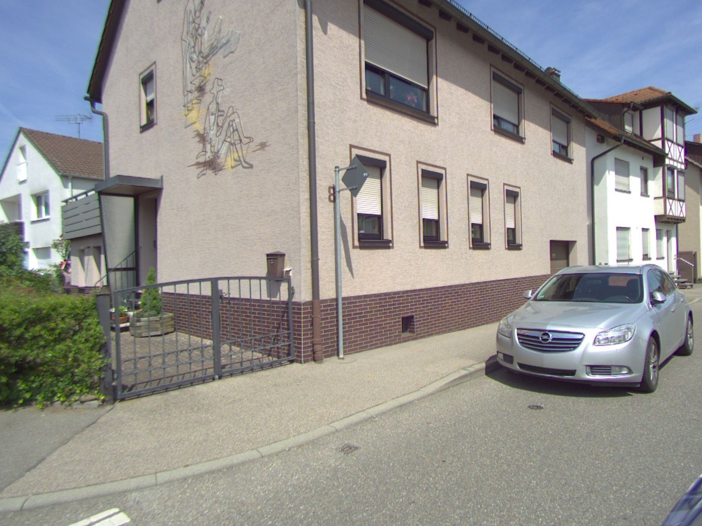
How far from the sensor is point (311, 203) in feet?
20.9

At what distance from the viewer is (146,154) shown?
10119 mm

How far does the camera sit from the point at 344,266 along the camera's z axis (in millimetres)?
6823

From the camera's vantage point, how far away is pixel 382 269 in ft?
24.5

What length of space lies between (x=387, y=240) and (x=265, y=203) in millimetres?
2106

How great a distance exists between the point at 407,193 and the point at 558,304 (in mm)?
3282

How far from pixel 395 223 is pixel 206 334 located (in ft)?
13.0

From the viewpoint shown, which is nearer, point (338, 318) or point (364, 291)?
point (338, 318)

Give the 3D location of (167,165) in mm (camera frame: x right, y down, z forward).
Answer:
(-3865, -1975, 9352)

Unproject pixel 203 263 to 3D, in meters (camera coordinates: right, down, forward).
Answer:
(-2.74, 0.01, 8.25)

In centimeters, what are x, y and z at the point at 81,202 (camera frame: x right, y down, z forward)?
(-794, -173, 1316)

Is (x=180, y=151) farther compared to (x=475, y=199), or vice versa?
(x=475, y=199)

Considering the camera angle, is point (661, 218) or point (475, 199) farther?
point (661, 218)

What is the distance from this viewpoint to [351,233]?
6.95m

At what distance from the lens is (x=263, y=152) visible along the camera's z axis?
689 centimetres

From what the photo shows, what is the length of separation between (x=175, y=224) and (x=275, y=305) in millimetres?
3738

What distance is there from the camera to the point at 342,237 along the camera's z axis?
22.4 ft

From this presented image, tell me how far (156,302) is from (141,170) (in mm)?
3415

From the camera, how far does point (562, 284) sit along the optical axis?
7295 mm

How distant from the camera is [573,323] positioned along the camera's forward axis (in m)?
5.09

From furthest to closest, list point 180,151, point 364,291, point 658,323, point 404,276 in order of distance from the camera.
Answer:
point 180,151
point 404,276
point 364,291
point 658,323

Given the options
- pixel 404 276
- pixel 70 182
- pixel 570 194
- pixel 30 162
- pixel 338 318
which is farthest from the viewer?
pixel 30 162

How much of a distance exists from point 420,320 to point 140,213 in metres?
6.92
